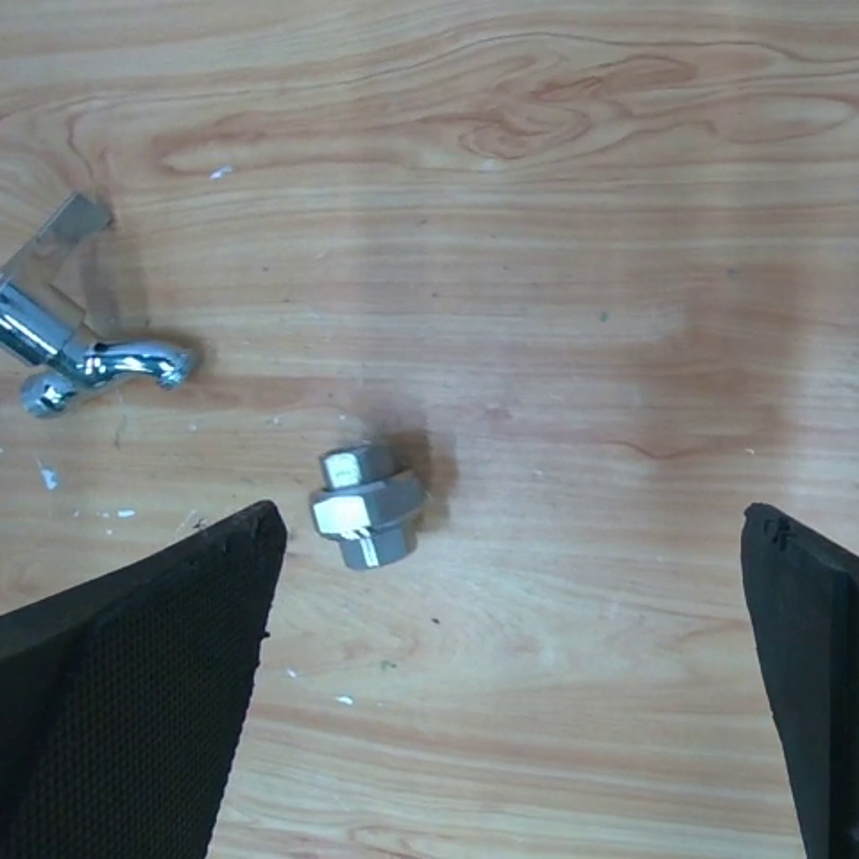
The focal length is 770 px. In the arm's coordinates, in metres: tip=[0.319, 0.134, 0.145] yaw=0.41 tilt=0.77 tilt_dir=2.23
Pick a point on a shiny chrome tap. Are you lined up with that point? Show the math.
Shiny chrome tap: pixel (22, 312)
Spot straight below the gripper: (615, 436)
Offset right in the picture ≈ -0.208 m
Offset up in the picture ≈ 0.044 m
Picture right, in the arm's axes = (cos(yaw), sin(yaw)) = (cos(0.41), sin(0.41)) = (0.917, 0.399)
Picture up, in the arm's axes = (-sin(yaw), cos(yaw)) = (-0.399, 0.917)
Move = offset right · picture right + offset up · picture up = -0.208 · (0.917, 0.399) + 0.044 · (-0.399, 0.917) = (-0.208, -0.043) m
Goal = tip + move = (0.319, 0.134) + (-0.208, -0.043) = (0.111, 0.091) m
Length of the move = √((-0.208)² + (-0.043)²) = 0.212 m
Lined up (within 0.02 m)? 0.212 ≥ 0.02, so no
